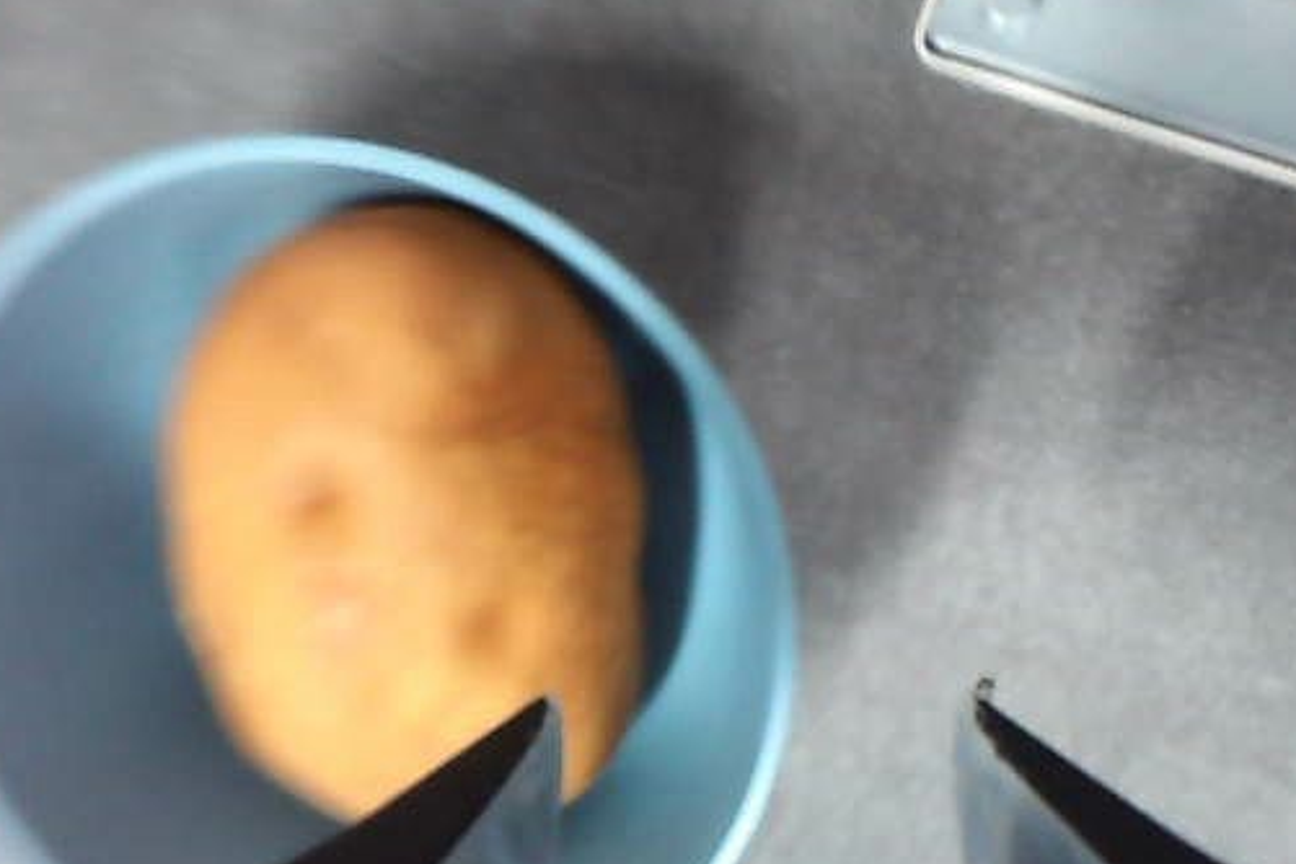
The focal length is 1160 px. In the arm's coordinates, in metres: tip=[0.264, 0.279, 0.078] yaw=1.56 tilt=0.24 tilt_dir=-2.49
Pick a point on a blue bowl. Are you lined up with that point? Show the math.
Blue bowl: pixel (86, 761)
Where the gripper would land: (790, 672)
Error right in the image ~ -0.103 m
Error up in the image ~ -0.020 m
Image right, in the arm's axes = (cos(yaw), sin(yaw)) = (cos(1.56), sin(1.56)) = (0.011, 1.000)
Image up, in the arm's axes = (-sin(yaw), cos(yaw)) = (-1.000, 0.011)
Move = error right * image right + error up * image up = -0.103 * (0.011, 1.000) + (-0.020) * (-1.000, 0.011) = (0.019, -0.103) m
New position = tip + move = (0.264, 0.279) + (0.019, -0.103) = (0.283, 0.176) m
Distance to move = sqrt(0.019**2 + (-0.103)**2) = 0.105 m
Lined up (within 0.02 m)? 0.105 >= 0.02, so no
